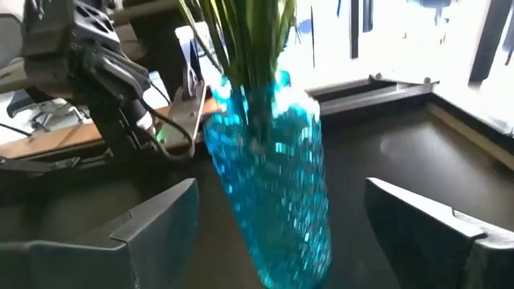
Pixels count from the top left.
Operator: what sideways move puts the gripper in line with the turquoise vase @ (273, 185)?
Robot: Left by 0.5 centimetres
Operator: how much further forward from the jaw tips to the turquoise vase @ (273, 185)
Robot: ~1.0 centimetres
